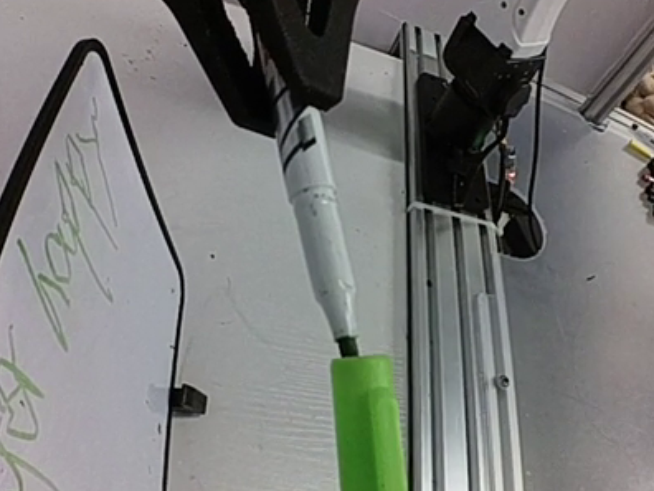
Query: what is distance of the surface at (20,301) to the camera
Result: The depth of the surface at (20,301) is 170 mm.
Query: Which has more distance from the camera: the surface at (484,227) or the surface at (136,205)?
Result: When the surface at (136,205) and the surface at (484,227) are compared by camera distance, the farther is the surface at (484,227).
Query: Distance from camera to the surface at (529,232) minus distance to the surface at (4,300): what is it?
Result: The depth of the surface at (529,232) exceeds that of the surface at (4,300) by 398 mm.
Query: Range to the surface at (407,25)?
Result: The camera is separated from the surface at (407,25) by 701 mm.
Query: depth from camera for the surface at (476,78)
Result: The range from the camera to the surface at (476,78) is 495 mm.
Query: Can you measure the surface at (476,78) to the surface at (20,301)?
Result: The distance separating the surface at (476,78) and the surface at (20,301) is roughly 440 mm.
